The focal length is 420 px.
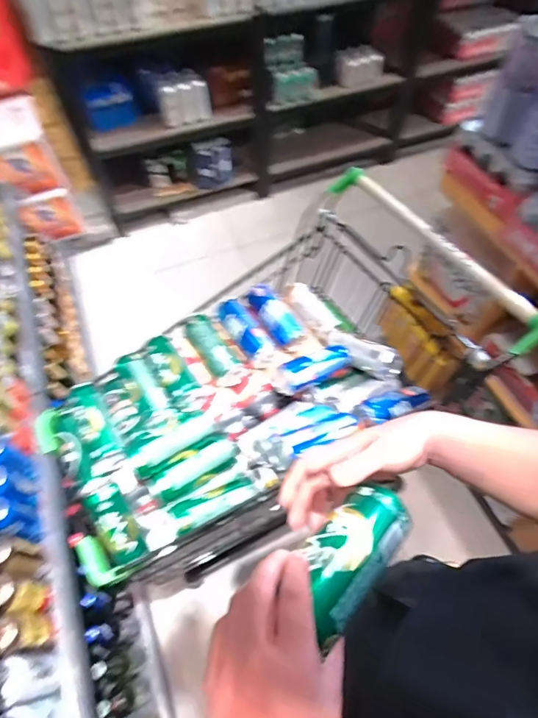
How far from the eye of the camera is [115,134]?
1.978 meters

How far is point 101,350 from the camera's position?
2.458 m

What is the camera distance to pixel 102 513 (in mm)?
716

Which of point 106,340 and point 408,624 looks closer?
point 408,624

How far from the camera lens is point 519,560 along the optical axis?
1.205 ft

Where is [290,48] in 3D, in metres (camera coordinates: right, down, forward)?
(0.099, -1.409, 1.921)

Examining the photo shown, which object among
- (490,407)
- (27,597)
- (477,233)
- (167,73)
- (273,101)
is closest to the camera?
(27,597)

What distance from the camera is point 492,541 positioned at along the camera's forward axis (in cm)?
121.0

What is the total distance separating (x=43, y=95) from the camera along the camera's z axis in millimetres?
1773

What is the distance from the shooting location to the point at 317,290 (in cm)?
103.6

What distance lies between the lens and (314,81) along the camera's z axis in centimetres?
207.9

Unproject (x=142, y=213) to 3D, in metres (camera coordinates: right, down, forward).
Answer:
(-0.697, -0.803, 2.337)

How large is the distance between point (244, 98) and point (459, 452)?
2.219m

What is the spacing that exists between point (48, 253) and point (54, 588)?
1368 mm

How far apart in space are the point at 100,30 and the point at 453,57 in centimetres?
182.9

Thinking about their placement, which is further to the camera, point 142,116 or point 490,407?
point 142,116

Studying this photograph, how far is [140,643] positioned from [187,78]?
2.196m

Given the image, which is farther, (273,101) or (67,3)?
(273,101)

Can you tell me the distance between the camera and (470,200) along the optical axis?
107.5 cm

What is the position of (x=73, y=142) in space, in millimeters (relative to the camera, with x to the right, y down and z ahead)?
(-915, -1011, 1972)

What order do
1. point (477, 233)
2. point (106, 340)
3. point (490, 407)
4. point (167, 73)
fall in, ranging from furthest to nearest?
point (106, 340)
point (167, 73)
point (490, 407)
point (477, 233)

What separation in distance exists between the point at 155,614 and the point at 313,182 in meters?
2.296

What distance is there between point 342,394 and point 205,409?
27.7 cm
